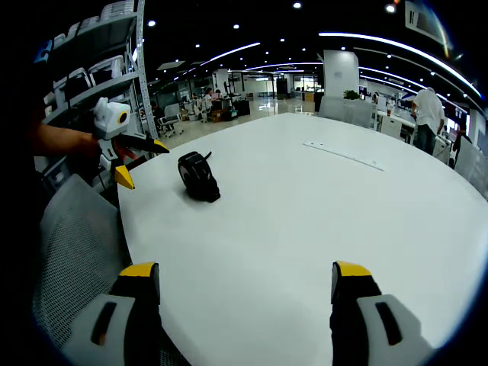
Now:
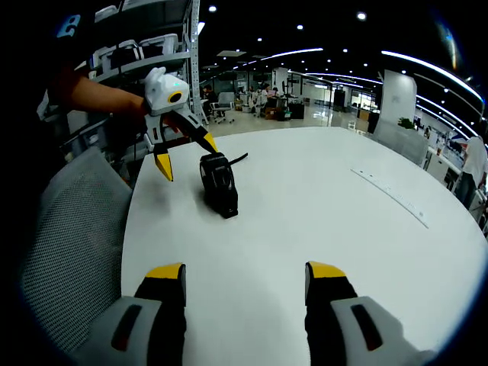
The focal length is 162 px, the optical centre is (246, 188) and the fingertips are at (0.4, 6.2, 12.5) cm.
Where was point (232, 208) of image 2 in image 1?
[215, 192]
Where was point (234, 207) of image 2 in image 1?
[216, 192]
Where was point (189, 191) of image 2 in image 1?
[171, 192]
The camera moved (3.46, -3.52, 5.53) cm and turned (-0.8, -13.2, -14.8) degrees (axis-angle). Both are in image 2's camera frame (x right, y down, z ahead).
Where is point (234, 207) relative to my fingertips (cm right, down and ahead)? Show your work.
Same point in image 1: (216, 192)
Lens distortion: small
Without the rotation = (216, 192) rotated by (0.8, 13.2, 14.8) degrees = (254, 187)
Shift in x = 254 - 234 = 20 px
Pixels from centre = 254 - 246 = 8 px
Depth = (focal length * move right - pixels from centre * move ahead) / shift = (162 * 3.46 - 8 * 5.53) / 20 = (560.52 - 44.24) / 20 = 516.28 / 20 = 25.8 cm
Right of the camera = (x - centre x) * depth / focal length = (234 - 246) * 25.8 / 162 = -1.9 cm
Down from the camera = (y - centre y) * depth / focal length = (207 - 188) * 25.8 / 162 = 3.0 cm
Offset = (right, down, depth) - fingertips = (-1.9, 3.0, 25.8) - (0.4, 6.2, 12.5) = (-2.3, -3.2, 13.3) cm
Would closing now pinch that exact spot? no
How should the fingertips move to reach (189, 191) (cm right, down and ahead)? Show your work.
Same point in image 1: (171, 192)
Lens distortion: too large to triangulate
Depth ≈ 32.8 cm
Right of the camera ≈ -12.2 cm
Down from the camera ≈ 0.4 cm
Offset = (right, down, depth) - fingertips = (-12.2, 0.4, 32.8) - (0.4, 6.2, 12.5) = (-12.6, -5.8, 20.3) cm
Would closing now pinch that exact spot? no
